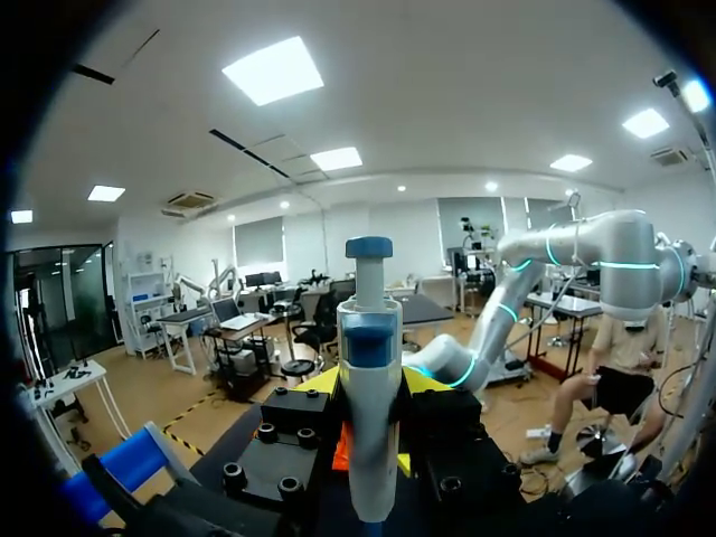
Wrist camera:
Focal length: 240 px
The point at 415,135 is at a depth of 237 centimetres.
The 3D distance between the point at 383,195 and the point at 260,157 comes to 275 centimetres.
Along the camera's viewing axis, the point at 178,216 is 340 centimetres out.
Seen from the camera, the point at 260,157 lies at a depth of 243 centimetres.
Between the point at 278,348 and the point at 383,195, the object deeper in the scene is the point at 383,195.
